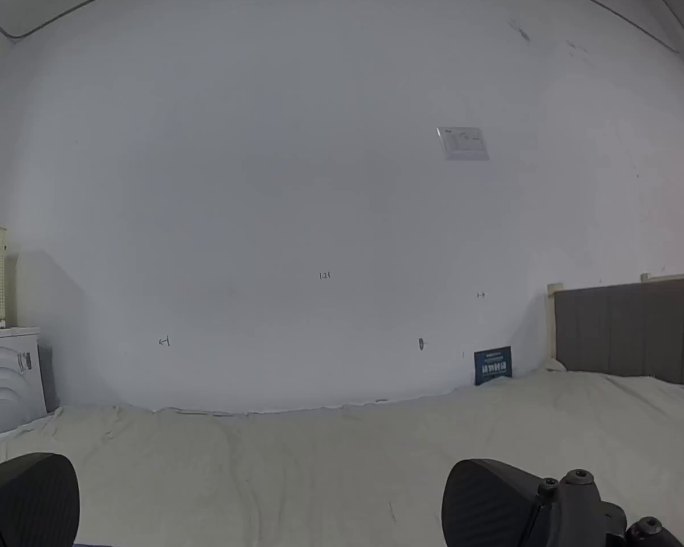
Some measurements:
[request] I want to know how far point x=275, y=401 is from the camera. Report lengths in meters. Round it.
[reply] ~1.11 m.
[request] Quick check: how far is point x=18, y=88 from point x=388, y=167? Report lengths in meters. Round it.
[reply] ~2.36 m.
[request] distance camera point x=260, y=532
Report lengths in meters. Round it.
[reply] ~0.36 m.
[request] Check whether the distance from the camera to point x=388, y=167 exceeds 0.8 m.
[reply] Yes.
